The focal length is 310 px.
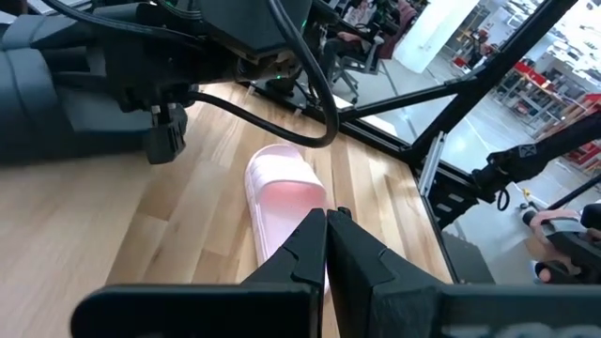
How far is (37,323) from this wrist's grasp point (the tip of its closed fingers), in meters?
0.26

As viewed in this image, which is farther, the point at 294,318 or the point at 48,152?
the point at 48,152

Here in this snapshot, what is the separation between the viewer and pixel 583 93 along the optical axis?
13.784ft

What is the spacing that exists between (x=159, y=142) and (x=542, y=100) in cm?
584.4

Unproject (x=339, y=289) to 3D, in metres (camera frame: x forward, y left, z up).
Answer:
(0.085, -0.010, -0.033)

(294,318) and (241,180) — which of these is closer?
(294,318)

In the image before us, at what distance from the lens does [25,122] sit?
0.26 meters

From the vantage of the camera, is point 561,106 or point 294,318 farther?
point 561,106

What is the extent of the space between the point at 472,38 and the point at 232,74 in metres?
5.75

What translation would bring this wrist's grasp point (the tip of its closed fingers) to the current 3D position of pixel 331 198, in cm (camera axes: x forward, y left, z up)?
(40.0, -3.9, -2.6)

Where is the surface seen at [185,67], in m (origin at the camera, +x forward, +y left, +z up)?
(0.235, 0.091, 0.081)

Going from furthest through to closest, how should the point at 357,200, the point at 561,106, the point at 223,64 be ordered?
the point at 561,106 → the point at 357,200 → the point at 223,64

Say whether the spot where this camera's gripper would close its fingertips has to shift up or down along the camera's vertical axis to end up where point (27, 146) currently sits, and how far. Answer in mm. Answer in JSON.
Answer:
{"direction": "up", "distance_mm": 42}

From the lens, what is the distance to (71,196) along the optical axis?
0.999 ft

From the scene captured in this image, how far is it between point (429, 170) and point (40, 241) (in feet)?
2.21

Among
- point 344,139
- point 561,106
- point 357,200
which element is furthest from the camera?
point 561,106

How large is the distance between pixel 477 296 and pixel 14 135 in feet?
1.18

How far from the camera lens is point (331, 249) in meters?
0.09

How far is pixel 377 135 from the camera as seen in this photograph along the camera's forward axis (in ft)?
2.46

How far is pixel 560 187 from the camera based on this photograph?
412.7 centimetres

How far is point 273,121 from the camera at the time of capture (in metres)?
0.59

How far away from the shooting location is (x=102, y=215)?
0.31m

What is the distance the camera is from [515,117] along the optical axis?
16.089 ft

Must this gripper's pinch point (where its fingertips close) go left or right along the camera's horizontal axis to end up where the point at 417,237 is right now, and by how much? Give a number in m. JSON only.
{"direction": "right", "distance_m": 0.200}

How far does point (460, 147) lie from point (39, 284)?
3.92 m

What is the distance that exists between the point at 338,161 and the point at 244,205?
0.826ft

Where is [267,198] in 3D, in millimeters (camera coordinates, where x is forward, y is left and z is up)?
(396, 46, -35)
